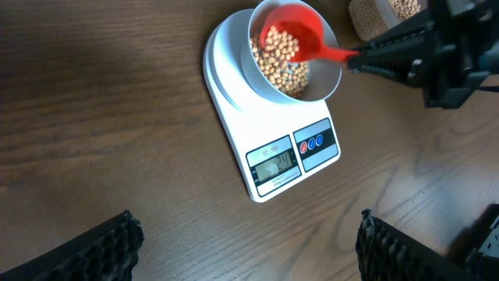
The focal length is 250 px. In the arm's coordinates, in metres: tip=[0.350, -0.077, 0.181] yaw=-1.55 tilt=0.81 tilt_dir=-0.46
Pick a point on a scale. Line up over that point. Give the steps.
Scale: at (281, 135)
Spot straight below the gripper: (169, 212)
Error right in the image ≈ 0.123 m
Error up in the image ≈ 0.091 m
Image right, in the arm's axes = (cos(yaw), sin(yaw)) = (cos(-1.55), sin(-1.55)) = (0.021, -1.000)
Image up, in the arm's axes = (-sin(yaw), cos(yaw)) = (1.000, 0.021)
Move = error right × image right + error up × image up = 0.123 × (0.021, -1.000) + 0.091 × (1.000, 0.021) = (0.094, -0.121) m
New position = tip + move = (0.350, -0.077) + (0.094, -0.121) = (0.444, -0.198) m
Distance to move = √(0.094² + (-0.121)²) = 0.153 m
Lined up already (within 0.02 m)? 0.153 ≥ 0.02, so no
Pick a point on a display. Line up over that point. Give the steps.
Display: at (276, 164)
Spot straight below the gripper: (169, 212)
Error right in the image ≈ 0.117 m
Error up in the image ≈ 0.057 m
Image right, in the arm's axes = (cos(yaw), sin(yaw)) = (cos(-1.55), sin(-1.55)) = (0.021, -1.000)
Image up, in the arm's axes = (-sin(yaw), cos(yaw)) = (1.000, 0.021)
Move = error right × image right + error up × image up = 0.117 × (0.021, -1.000) + 0.057 × (1.000, 0.021) = (0.059, -0.116) m
New position = tip + move = (0.350, -0.077) + (0.059, -0.116) = (0.409, -0.193) m
Distance to move = √(0.059² + (-0.116)²) = 0.130 m
Lined up already (within 0.02 m)? 0.130 ≥ 0.02, so no
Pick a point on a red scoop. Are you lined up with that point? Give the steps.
Red scoop: at (295, 19)
Spot straight below the gripper: (169, 212)
Error right in the image ≈ 0.085 m
Error up in the image ≈ 0.182 m
Image right, in the arm's axes = (cos(yaw), sin(yaw)) = (cos(-1.55), sin(-1.55)) = (0.021, -1.000)
Image up, in the arm's axes = (-sin(yaw), cos(yaw)) = (1.000, 0.021)
Move = error right × image right + error up × image up = 0.085 × (0.021, -1.000) + 0.182 × (1.000, 0.021) = (0.184, -0.081) m
New position = tip + move = (0.350, -0.077) + (0.184, -0.081) = (0.534, -0.158) m
Distance to move = √(0.184² + (-0.081)²) = 0.201 m
Lined up (within 0.02 m)? 0.201 ≥ 0.02, so no
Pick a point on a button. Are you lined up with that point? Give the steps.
Button: at (320, 139)
Spot straight below the gripper: (169, 212)
Error right in the image ≈ 0.186 m
Error up in the image ≈ 0.095 m
Image right, in the arm's axes = (cos(yaw), sin(yaw)) = (cos(-1.55), sin(-1.55)) = (0.021, -1.000)
Image up, in the arm's axes = (-sin(yaw), cos(yaw)) = (1.000, 0.021)
Move = error right × image right + error up × image up = 0.186 × (0.021, -1.000) + 0.095 × (1.000, 0.021) = (0.099, -0.184) m
New position = tip + move = (0.350, -0.077) + (0.099, -0.184) = (0.449, -0.261) m
Distance to move = √(0.099² + (-0.184)²) = 0.209 m
Lined up (within 0.02 m)? 0.209 ≥ 0.02, so no
